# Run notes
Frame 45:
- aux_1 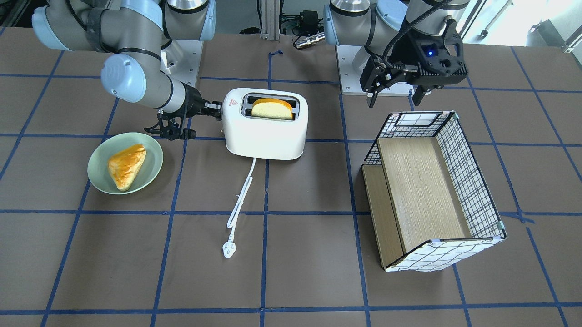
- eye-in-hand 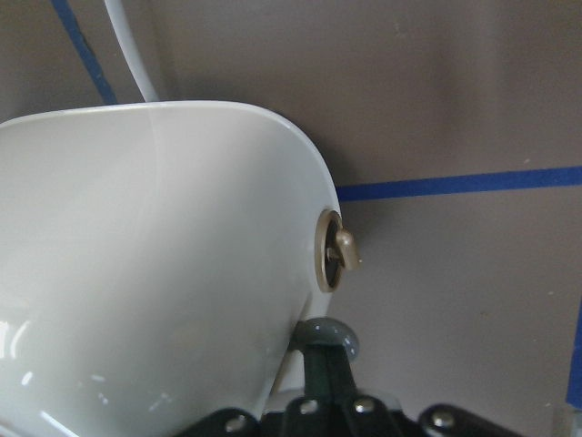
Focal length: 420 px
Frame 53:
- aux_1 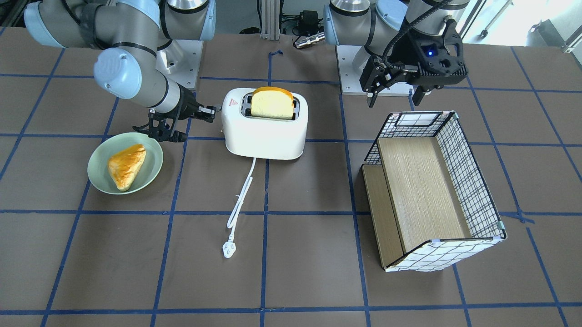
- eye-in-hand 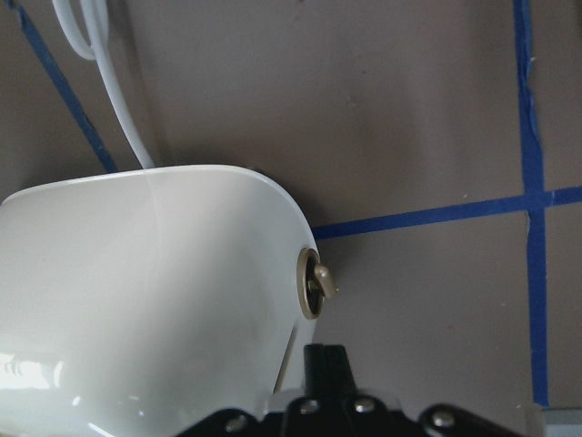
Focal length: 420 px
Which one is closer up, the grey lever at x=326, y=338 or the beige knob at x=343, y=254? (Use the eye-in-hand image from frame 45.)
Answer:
grey lever
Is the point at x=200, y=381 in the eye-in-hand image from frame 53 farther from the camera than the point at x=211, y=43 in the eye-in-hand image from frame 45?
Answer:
No
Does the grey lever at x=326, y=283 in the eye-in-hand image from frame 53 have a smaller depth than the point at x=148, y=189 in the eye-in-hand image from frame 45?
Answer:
No
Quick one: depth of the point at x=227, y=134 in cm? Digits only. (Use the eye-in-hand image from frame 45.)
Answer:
17.6
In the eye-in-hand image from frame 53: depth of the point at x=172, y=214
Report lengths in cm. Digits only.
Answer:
20.4
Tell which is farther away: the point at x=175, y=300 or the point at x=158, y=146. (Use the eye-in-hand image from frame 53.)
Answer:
point at x=158, y=146
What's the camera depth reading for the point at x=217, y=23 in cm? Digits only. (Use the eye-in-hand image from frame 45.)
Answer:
19.3
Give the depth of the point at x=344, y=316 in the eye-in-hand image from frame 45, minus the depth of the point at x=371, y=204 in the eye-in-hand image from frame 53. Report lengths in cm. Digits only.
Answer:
4.5
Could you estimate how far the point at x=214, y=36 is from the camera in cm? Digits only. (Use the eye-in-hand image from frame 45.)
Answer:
19.7
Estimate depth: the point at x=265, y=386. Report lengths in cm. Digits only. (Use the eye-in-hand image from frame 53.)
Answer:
17.9
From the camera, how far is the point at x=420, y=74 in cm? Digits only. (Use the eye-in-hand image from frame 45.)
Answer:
18.1
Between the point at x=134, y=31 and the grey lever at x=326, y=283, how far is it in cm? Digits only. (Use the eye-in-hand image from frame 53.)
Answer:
16.7
